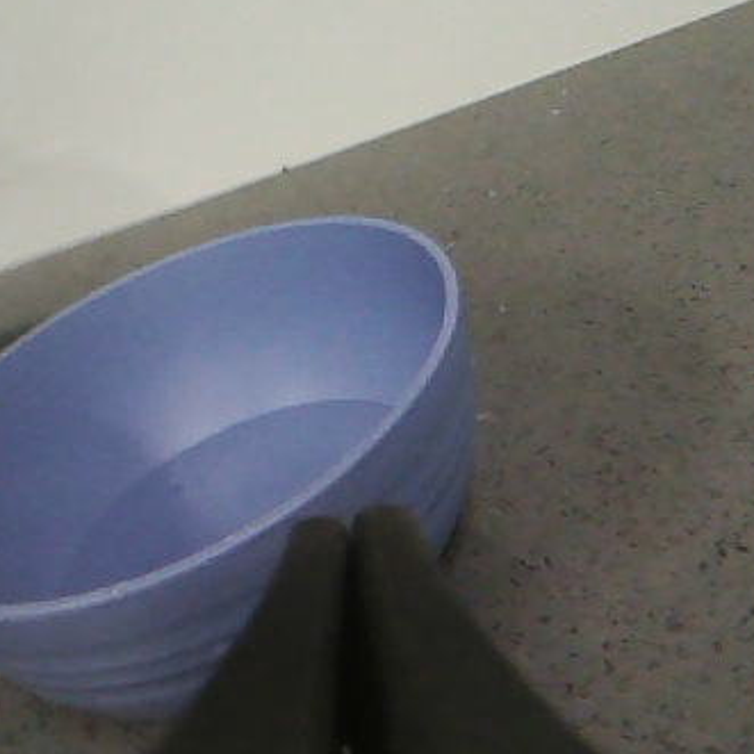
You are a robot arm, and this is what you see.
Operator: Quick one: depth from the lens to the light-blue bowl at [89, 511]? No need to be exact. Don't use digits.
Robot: three hundred twenty-one millimetres
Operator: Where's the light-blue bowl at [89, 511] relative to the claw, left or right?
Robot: left
